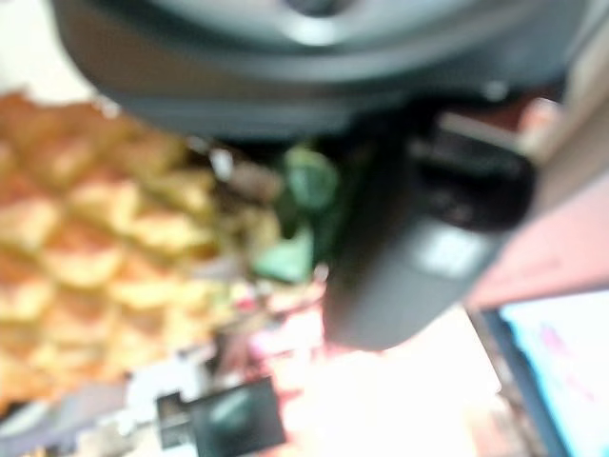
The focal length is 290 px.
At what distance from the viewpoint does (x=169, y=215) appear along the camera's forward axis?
0.287 feet

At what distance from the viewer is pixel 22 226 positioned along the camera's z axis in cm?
8.6

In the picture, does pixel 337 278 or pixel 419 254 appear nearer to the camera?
pixel 419 254

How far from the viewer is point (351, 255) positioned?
0.07 m

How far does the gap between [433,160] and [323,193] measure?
40 millimetres

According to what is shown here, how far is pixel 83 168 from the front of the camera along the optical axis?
0.298ft

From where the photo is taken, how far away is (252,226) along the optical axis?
90mm

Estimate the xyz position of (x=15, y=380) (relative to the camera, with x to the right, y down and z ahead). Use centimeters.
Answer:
(-10.6, 4.9, 9.7)

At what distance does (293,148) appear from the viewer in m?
0.09

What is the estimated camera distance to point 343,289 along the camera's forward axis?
78 mm

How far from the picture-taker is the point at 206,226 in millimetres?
90

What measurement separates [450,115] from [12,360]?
0.461 ft

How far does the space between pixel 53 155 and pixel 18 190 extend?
0.01 meters

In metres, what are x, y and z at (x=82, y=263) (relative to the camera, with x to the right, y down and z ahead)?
(-0.071, 0.007, 0.087)

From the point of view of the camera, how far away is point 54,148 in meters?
0.09

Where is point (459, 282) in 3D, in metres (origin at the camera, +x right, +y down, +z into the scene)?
(0.029, 0.009, 0.058)

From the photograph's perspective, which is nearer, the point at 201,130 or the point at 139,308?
the point at 201,130

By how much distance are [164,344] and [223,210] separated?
0.05m

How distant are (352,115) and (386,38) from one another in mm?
15

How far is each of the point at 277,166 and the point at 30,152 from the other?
3.15 inches
